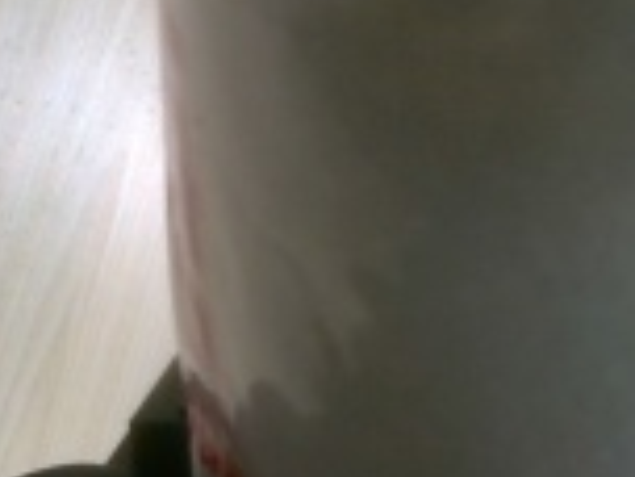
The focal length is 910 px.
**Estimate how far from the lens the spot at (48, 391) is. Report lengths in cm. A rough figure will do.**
30 centimetres

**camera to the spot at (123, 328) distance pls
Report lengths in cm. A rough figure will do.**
33 centimetres

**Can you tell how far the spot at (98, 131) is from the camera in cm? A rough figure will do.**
28 centimetres

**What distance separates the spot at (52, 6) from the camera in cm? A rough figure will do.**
25 centimetres

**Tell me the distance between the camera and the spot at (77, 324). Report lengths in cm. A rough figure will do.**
30 centimetres

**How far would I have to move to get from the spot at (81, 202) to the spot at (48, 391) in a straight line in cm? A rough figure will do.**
6 centimetres

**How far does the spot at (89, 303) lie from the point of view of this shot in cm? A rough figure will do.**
31 centimetres

